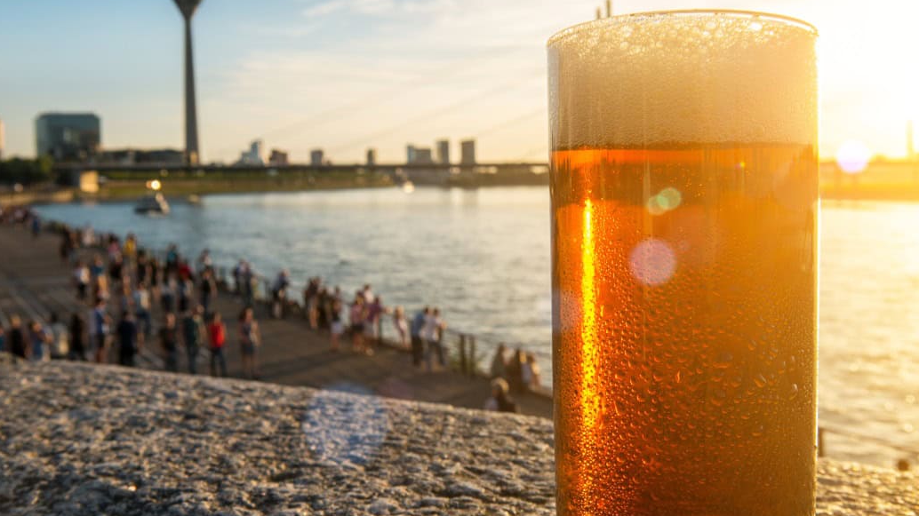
(1) What's the camera depth reading for the beer foam head? Report lengths in metres.
Solution: 0.24 m
(2) How far into the scene is the tall beer glass, counting from the camera? Report lengths in metres.
Solution: 0.24 m
(3) Measure the straight-line distance from the glass rim at (688,11) to the tall beer glass at (684,329). Report lengths in metres.
Solution: 0.07 m
(4) dist the spot at pixel (693,256) to the spot at pixel (678,388)? Report lengths in metres.
Solution: 0.03 m
